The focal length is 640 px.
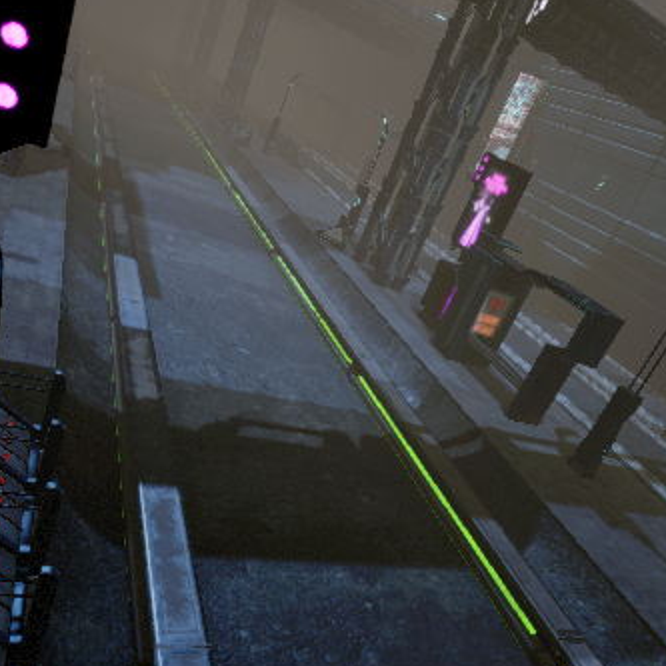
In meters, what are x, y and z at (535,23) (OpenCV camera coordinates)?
(6.93, -10.42, 22.51)

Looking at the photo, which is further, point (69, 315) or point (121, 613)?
point (69, 315)

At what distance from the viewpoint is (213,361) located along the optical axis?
53.7ft

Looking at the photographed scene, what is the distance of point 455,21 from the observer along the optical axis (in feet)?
79.9

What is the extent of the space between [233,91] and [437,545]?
48.8 meters

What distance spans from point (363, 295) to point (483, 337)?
5.03 meters

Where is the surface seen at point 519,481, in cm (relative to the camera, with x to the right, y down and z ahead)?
(437, 349, 1450)

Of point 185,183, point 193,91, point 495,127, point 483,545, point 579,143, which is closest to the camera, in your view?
point 483,545

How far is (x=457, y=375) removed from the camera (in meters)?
19.3

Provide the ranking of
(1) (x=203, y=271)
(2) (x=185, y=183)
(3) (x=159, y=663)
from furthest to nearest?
(2) (x=185, y=183) > (1) (x=203, y=271) > (3) (x=159, y=663)

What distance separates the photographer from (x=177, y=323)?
1762 centimetres

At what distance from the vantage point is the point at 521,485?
14394mm

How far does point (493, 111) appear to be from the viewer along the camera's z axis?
44.3 meters

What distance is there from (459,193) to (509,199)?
25.9m

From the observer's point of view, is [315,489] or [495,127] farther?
[495,127]

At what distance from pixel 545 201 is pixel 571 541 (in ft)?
94.6

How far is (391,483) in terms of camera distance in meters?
14.2

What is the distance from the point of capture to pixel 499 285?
64.7ft

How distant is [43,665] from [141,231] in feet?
61.9

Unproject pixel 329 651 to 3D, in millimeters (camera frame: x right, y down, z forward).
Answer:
(-49, 4724, 9092)

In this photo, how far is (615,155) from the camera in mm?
33640

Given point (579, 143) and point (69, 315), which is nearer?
point (69, 315)

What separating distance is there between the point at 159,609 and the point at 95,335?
8459 mm
